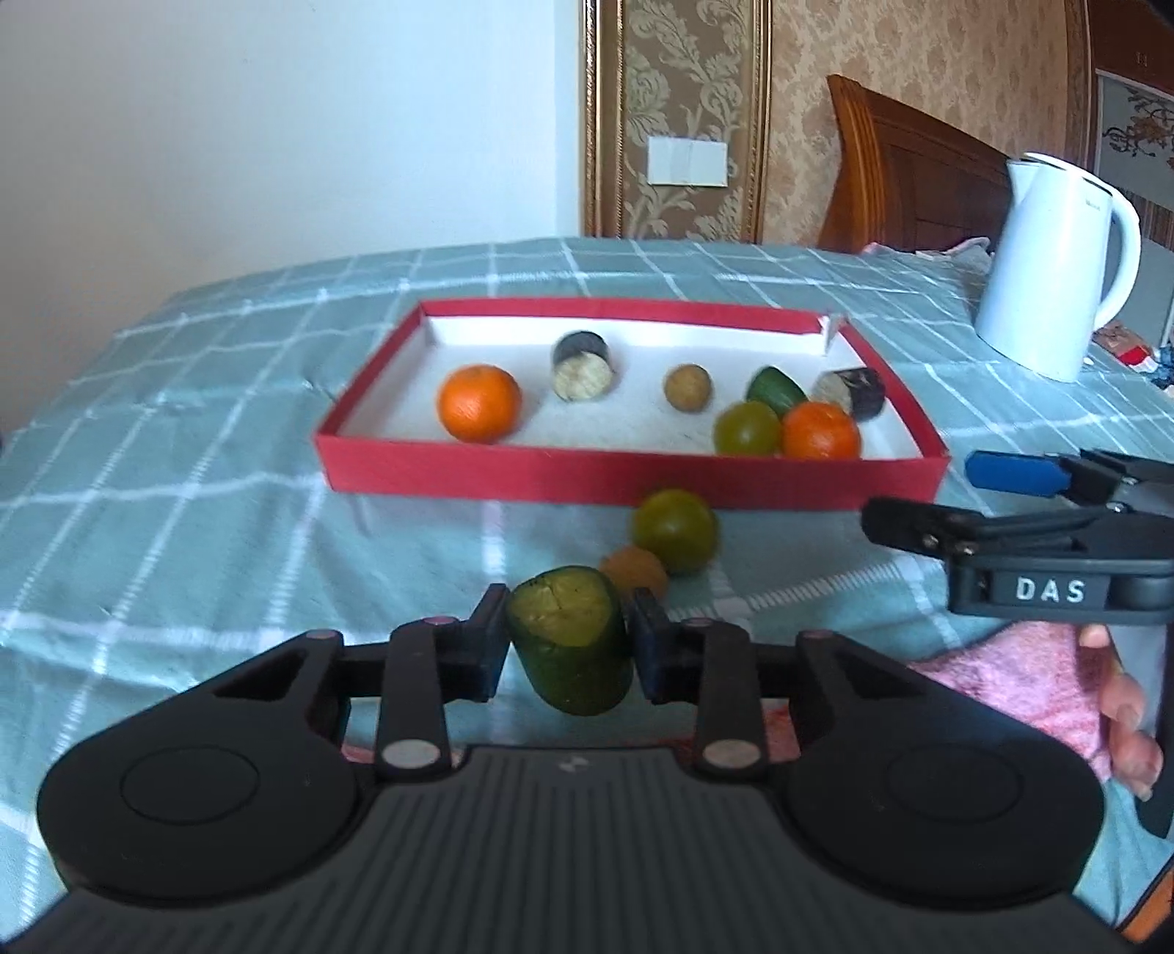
- left or right: which way does the pink towel at (1021, 676) go to reach the green cut fruit chunk?
- left
- In camera depth, does carrying the checked green cloth at (184, 441) to the pink towel at (1021, 676) take it farther from the lens or closer to the lens?
- closer
- Going by the photo, to move the pink towel at (1021, 676) to where the small brown fruit at (635, 571) is, would you go right or left?
- left
- If the pink towel at (1021, 676) had to go to where the red tray at (632, 481) is, what would the move be in the camera's left/right, up/down and forward/back directions?
- left 146 mm / up 74 mm / forward 94 mm
- Answer farther or closer: relative to the camera, which way must the red tray at (632, 481) move to reach the green cut fruit chunk?
- closer
- Determine whether the checked green cloth at (184, 441) must move left or right to become horizontally centred in the image.
- right
- The pink towel at (1021, 676): which way does the green round fruit at (673, 530) have to move to get there, right or left?
- right
